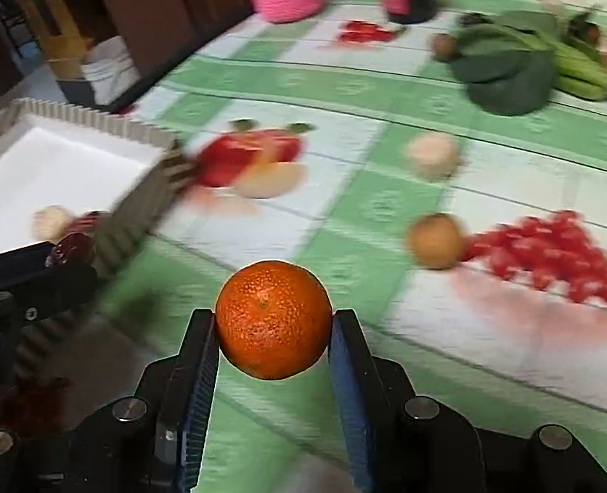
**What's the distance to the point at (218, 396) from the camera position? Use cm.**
19 cm.

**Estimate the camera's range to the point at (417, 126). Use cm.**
28 cm.

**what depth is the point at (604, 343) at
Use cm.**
16 cm.

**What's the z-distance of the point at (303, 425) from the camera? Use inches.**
7 in.

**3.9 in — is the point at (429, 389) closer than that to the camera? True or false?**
False.

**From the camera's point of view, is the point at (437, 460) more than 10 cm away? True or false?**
False.

